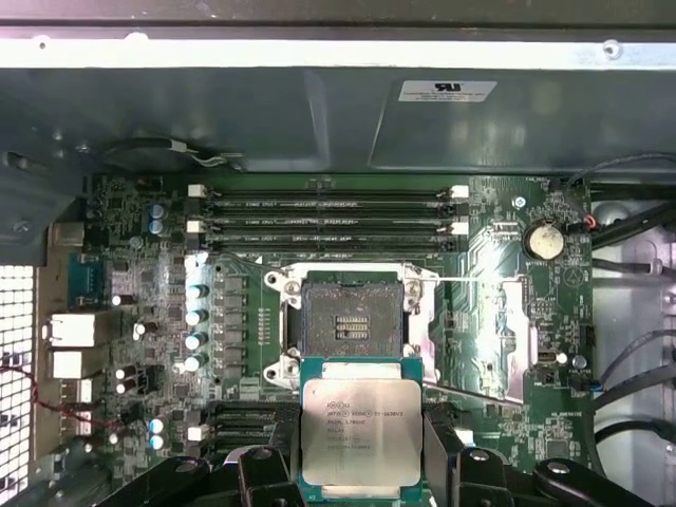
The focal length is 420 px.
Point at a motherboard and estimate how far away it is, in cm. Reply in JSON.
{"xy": [228, 277], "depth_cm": 24.7}
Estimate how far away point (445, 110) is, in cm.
15.6
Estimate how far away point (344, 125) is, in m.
0.174
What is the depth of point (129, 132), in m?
0.185
